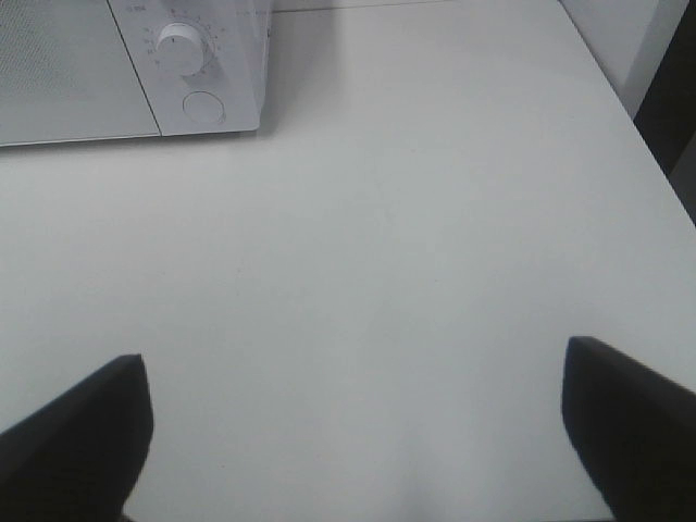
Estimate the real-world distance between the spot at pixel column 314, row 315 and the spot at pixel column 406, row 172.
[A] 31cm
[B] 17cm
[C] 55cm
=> [B] 17cm
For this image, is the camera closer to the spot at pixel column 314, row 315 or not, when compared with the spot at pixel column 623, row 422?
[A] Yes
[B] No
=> [B] No
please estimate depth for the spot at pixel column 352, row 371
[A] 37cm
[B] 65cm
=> [A] 37cm
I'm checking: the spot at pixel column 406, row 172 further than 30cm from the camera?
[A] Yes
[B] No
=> [A] Yes
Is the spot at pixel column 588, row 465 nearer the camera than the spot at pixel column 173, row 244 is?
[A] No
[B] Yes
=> [B] Yes
